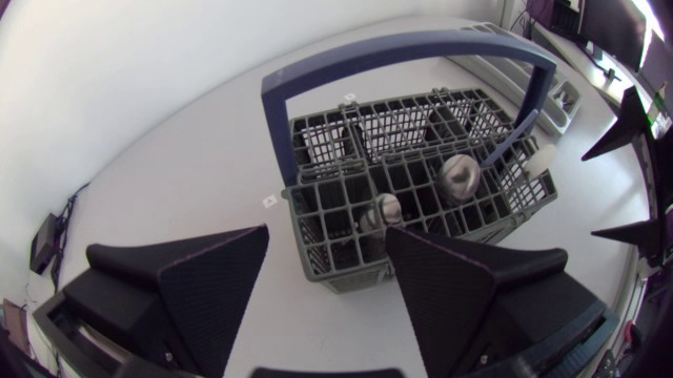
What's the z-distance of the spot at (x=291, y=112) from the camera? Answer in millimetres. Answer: 410 millimetres
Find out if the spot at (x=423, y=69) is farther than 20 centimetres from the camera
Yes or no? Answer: yes
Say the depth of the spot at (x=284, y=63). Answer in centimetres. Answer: 52.6 centimetres
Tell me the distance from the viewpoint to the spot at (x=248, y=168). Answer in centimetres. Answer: 35.1 centimetres
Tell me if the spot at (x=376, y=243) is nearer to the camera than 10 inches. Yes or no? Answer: yes
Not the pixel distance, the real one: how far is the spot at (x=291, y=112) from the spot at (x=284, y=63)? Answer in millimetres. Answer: 199 millimetres
